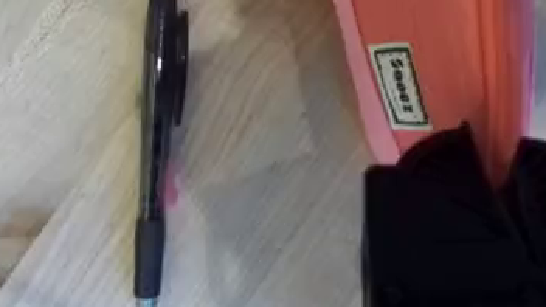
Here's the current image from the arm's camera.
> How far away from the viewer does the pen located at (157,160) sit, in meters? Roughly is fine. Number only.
0.24
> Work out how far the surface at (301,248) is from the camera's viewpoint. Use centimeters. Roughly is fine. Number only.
27
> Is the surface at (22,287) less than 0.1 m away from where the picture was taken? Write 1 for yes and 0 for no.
0
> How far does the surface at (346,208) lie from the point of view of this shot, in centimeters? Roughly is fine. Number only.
27
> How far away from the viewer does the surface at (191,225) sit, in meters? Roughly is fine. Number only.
0.26
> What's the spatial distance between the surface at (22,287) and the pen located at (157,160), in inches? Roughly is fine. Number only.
3
